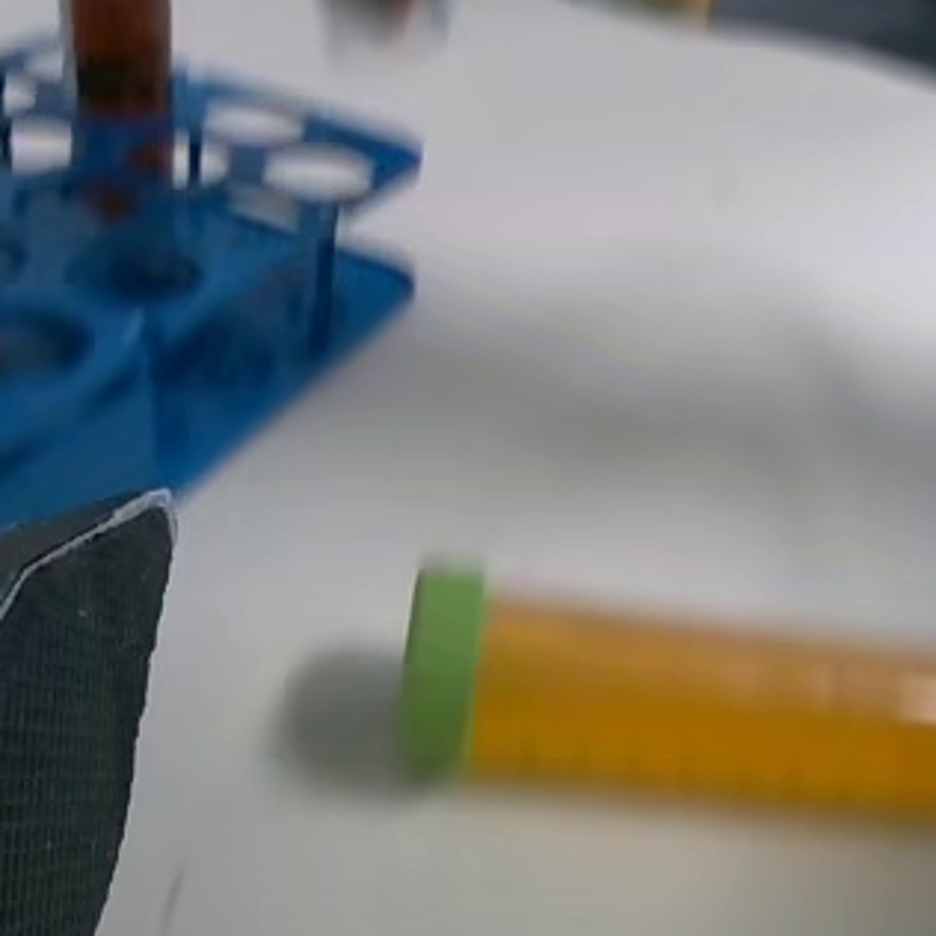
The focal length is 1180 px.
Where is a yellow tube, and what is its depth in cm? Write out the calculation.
Location: (522, 691)
Edges: (707, 798), (727, 630)
Size in pixels = √((727 − 707)² + (798 − 630)²) = 169 px
Real size ≈ 3.0 cm
Distance = focal length × real size / size in pixels = 1180 × 3.0 / 169 = 20.9 cm
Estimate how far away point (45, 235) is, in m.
0.257
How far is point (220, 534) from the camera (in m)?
0.252
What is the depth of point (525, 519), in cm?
26.5
